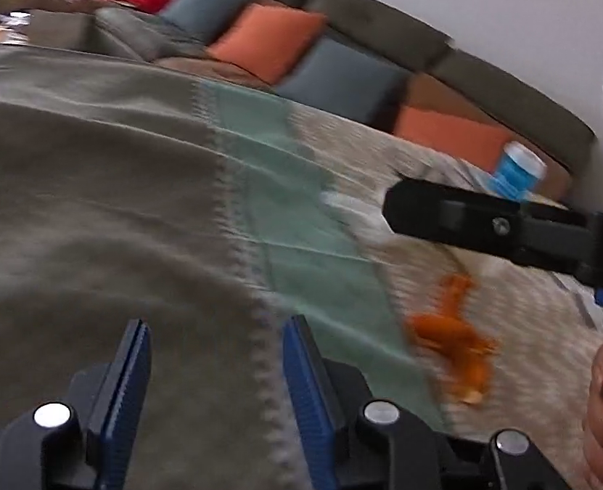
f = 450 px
Q: quick q: the point at 282,232 under 8 in from the cam?
A: No
Q: At what distance from the camera does the point at 198,154 appear?
A: 11.2 in
Q: Which one is more in the foreground, the point at 556,216 or the point at 170,221?
A: The point at 556,216
Q: What's the camera's distance to the point at 481,136?
A: 53.7 in
